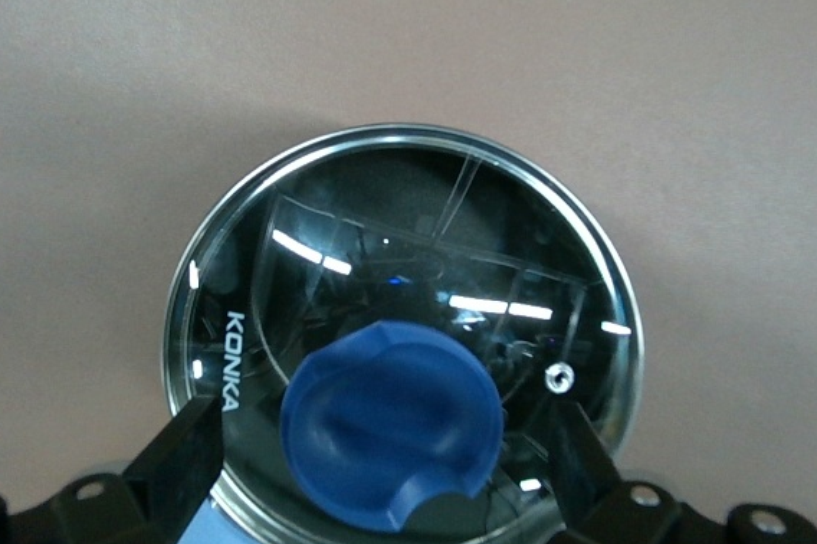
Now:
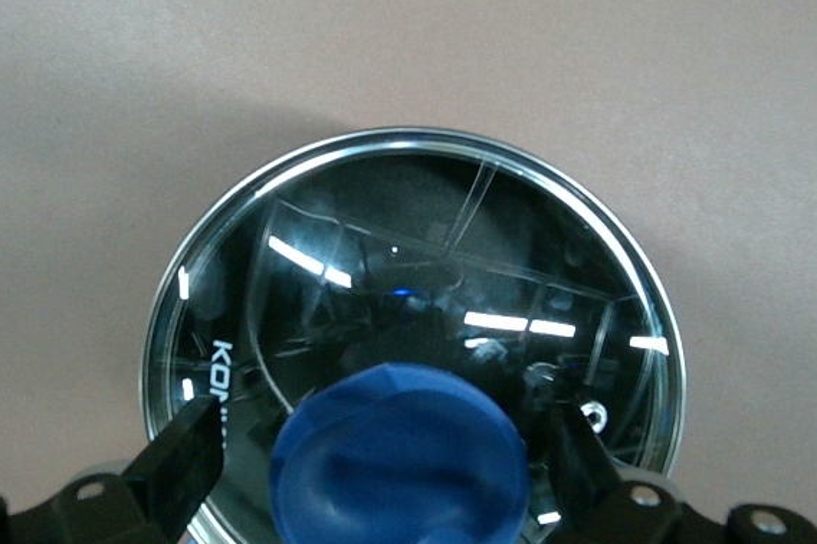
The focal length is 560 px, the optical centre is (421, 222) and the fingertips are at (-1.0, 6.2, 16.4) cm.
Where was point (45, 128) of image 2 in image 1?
[64, 129]
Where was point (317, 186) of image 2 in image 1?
[318, 176]
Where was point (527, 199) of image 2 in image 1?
[505, 188]
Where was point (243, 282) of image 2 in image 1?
[250, 270]
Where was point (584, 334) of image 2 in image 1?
[560, 317]
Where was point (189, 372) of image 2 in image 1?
[199, 353]
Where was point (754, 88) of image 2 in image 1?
[714, 90]
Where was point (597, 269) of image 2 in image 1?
[571, 256]
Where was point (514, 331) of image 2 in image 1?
[495, 314]
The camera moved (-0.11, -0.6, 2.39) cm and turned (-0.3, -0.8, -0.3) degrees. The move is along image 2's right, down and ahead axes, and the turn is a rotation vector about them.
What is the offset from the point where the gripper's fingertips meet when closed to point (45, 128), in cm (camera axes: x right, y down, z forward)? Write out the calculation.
In image 1: (64, 129)
Lens distortion: small
Without the rotation = (64, 129) rotated by (0.3, 0.8, 0.3) degrees = (75, 125)
Shift in x = 75 − 45 = 30 px
Pixels from centre = 75 − 421 = -346 px
Depth = (focal length × move right − pixels from centre × move ahead) ÷ shift = (560 × (-0.11) − (-346) × 2.39) ÷ 30 = (-61.6 − (-826.94)) ÷ 30 = 765.34 ÷ 30 = 25.5 cm
Right of the camera ≈ -17.4 cm
Down from the camera ≈ -4.3 cm
From the fingertips = (right, down, depth) − fingertips = (-17.4, -4.3, 25.5) − (-1.0, 6.2, 16.4) = (-16.4, -10.5, 9.1) cm
Between the fingers? no
